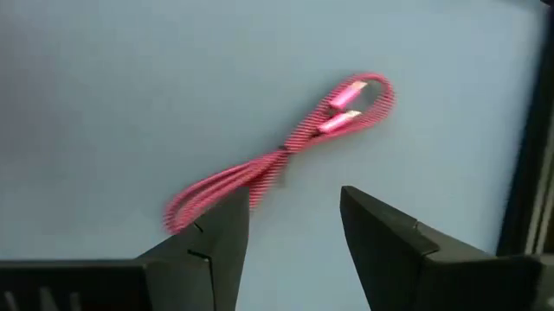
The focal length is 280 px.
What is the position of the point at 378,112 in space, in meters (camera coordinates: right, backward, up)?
(0.065, -0.176, 0.026)

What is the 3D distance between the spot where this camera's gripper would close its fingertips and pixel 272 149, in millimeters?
64

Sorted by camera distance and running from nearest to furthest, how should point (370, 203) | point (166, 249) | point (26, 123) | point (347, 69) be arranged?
point (166, 249), point (370, 203), point (26, 123), point (347, 69)

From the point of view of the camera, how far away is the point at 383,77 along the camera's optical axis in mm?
183

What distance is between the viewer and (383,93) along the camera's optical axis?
178 millimetres

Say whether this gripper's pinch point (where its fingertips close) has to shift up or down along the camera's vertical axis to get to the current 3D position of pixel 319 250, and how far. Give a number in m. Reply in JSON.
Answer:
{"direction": "down", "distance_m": 0.045}

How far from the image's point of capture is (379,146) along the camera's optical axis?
0.622 ft

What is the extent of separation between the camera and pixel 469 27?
0.20m

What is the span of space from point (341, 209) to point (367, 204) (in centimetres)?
2.1

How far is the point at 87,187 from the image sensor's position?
0.467 ft

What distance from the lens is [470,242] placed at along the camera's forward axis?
0.731 feet

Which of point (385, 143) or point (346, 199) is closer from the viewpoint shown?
point (346, 199)

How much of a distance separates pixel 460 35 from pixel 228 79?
0.17 m

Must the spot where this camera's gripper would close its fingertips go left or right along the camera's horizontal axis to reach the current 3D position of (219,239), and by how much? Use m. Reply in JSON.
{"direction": "left", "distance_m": 0.024}

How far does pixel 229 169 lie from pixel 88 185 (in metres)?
0.07

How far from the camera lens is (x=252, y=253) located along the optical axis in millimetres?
171

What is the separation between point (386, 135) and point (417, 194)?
5.2 cm

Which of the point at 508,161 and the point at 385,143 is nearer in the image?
the point at 385,143

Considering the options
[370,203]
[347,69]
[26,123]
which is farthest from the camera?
[347,69]

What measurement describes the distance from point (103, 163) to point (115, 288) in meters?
0.13

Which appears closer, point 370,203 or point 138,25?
point 370,203

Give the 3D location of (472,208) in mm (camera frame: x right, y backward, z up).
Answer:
(155, -220, -43)

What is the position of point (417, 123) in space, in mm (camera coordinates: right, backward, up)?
(100, -197, 21)

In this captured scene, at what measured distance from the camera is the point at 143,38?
144 millimetres

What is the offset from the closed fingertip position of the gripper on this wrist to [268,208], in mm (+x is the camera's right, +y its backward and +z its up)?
(-14, -62, -14)

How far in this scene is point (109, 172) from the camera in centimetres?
14.5

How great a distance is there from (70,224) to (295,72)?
0.479 feet
